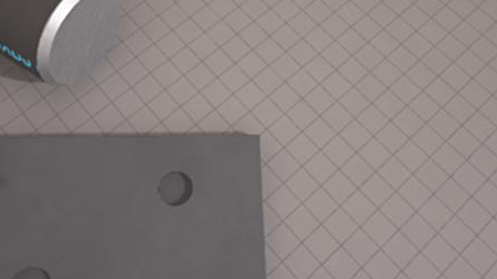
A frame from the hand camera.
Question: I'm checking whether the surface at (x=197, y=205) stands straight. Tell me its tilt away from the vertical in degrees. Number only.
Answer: 90

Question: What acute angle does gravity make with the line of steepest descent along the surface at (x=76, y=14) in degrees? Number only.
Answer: 0

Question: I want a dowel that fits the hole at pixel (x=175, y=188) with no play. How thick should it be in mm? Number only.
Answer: 21

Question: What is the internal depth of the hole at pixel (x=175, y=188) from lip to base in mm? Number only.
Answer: 4

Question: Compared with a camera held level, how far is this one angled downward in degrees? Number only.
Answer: 73

